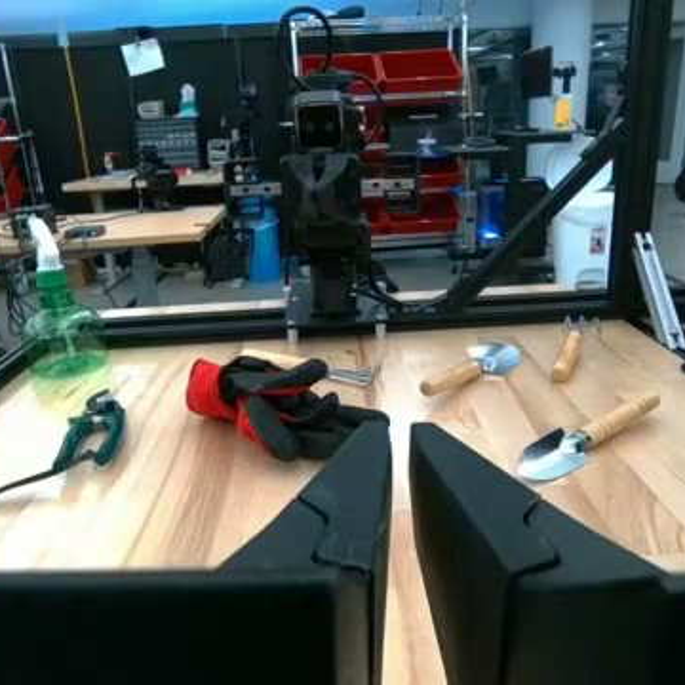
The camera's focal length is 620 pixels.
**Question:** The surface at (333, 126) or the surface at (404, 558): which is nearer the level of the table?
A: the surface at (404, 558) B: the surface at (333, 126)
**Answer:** A: the surface at (404, 558)

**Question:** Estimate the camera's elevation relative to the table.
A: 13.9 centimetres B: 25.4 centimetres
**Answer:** B: 25.4 centimetres

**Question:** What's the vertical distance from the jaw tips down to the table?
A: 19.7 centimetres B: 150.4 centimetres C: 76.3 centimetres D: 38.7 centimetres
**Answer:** A: 19.7 centimetres

